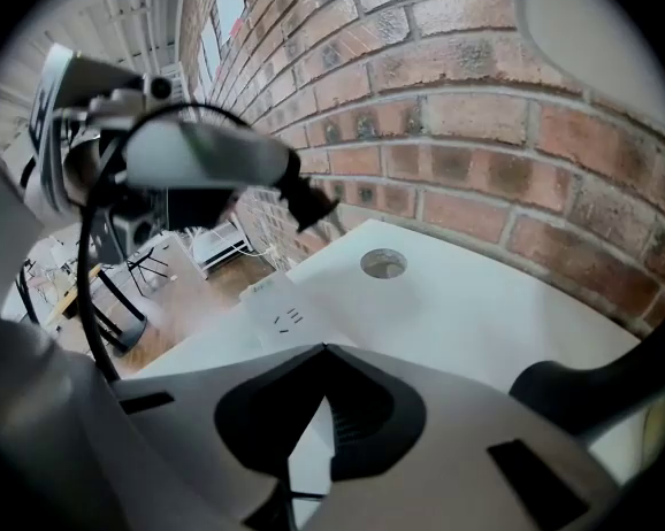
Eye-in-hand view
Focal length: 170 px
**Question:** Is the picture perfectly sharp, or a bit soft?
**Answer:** A bit soft and blurry.

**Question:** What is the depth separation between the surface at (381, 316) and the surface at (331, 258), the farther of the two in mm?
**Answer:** 81 mm

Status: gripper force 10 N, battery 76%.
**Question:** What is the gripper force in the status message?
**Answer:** 10 N

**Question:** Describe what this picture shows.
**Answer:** A wrist or gripper camera looks past black gripper fingers at a white tabletop beside a brick wall, with a robot arm on the left and a room with furniture behind it.

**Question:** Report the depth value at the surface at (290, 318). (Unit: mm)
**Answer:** 137 mm

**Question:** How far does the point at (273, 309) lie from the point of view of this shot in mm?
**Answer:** 147 mm

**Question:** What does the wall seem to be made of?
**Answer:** It seems to be made of bricks with mortar between them.

